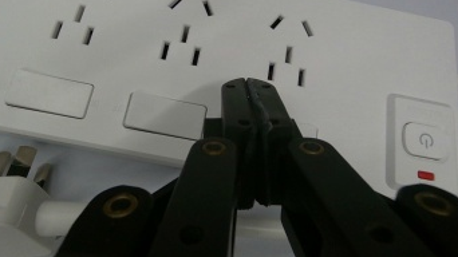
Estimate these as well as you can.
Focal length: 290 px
**If you numbered the power strip and the power button at (423, 137) from left to right, which would get number 1: the power strip or the power button at (423, 137)?**
the power strip

**Wiping the photo from its left edge toward its right edge, which gets reached sooner, the power button at (423, 137) or the power strip?**
the power strip

